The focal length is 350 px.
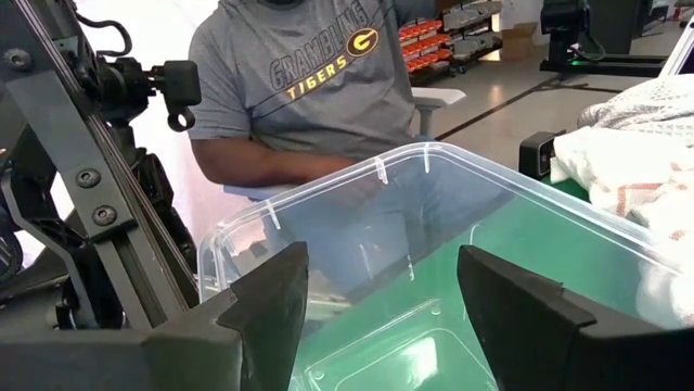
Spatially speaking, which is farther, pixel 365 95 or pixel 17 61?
pixel 365 95

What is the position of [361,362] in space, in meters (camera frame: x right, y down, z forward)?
(0.014, 0.151, 0.321)

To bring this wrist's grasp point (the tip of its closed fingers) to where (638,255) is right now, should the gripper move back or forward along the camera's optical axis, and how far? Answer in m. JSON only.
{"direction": "forward", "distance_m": 0.045}

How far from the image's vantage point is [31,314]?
0.659 ft

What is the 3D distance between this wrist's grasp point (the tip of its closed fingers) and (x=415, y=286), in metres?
0.250

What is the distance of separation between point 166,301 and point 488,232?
220 mm

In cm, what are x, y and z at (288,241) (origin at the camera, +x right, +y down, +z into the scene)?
(-4.6, 3.5, 27.6)

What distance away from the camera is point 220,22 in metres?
0.547

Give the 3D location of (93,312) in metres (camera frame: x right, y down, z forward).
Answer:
(-0.148, 0.067, 0.202)

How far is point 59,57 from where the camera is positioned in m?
0.170

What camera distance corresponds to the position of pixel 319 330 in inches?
13.05

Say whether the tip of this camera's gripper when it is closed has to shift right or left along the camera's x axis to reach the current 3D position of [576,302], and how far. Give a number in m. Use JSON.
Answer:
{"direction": "right", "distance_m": 0.034}

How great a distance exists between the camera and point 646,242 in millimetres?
147

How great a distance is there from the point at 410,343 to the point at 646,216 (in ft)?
0.758

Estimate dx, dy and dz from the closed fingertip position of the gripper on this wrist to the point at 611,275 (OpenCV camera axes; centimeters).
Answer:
(12.4, 2.1, 6.6)

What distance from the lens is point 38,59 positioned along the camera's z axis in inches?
6.03

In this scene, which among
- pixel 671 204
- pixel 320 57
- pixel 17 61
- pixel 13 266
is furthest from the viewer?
pixel 320 57

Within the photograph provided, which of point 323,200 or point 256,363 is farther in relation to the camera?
point 323,200

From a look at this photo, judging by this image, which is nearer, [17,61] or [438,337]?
[17,61]

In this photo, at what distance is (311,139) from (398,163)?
356 mm

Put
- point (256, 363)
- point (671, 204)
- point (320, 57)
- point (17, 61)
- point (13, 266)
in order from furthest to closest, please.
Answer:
1. point (320, 57)
2. point (671, 204)
3. point (13, 266)
4. point (17, 61)
5. point (256, 363)

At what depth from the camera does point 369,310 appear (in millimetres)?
340

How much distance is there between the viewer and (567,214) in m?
0.181

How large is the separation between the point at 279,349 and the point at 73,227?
22.4cm

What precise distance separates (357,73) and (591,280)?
19.24 inches

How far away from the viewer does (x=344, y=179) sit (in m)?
0.271

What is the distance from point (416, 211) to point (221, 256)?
6.54 inches
